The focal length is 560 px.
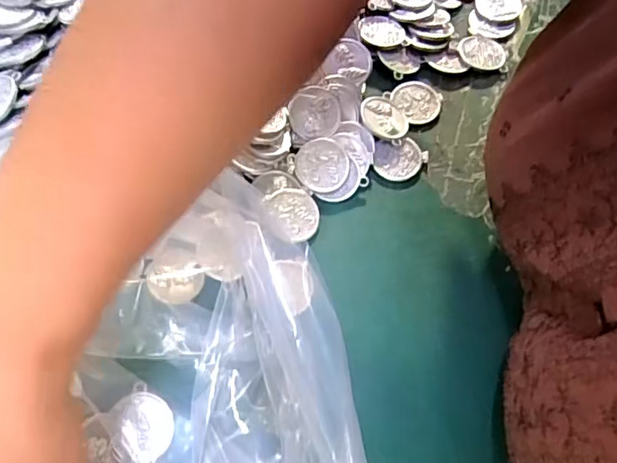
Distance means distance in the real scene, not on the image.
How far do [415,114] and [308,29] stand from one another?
0.137m

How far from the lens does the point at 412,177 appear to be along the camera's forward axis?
309 mm

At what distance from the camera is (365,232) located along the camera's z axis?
0.960 feet

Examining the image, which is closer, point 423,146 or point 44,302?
point 44,302

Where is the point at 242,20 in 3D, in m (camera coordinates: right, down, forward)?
(-0.024, -0.076, 0.196)

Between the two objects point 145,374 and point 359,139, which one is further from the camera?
point 359,139

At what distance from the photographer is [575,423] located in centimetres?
19.2

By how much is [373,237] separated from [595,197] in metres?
0.112

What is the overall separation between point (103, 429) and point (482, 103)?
270 millimetres

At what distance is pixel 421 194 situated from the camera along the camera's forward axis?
1.007ft

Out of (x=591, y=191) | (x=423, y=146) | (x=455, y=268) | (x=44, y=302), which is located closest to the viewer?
(x=44, y=302)

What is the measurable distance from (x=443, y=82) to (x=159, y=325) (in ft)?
0.726

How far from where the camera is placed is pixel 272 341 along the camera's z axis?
0.224 meters

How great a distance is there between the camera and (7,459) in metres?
0.160

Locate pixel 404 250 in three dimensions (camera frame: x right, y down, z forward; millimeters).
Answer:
(50, 10, 290)

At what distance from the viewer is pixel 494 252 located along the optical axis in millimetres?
293

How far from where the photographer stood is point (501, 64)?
344mm

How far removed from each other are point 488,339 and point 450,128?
0.124 m

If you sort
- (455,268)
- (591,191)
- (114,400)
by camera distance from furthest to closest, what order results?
(455,268) > (114,400) > (591,191)

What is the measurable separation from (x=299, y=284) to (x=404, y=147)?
0.418 ft

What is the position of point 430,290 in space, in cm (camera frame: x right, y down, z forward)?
(6.1, 2.9, 28.3)

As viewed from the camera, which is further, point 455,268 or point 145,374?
point 455,268

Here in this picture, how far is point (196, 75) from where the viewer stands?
20.0 centimetres
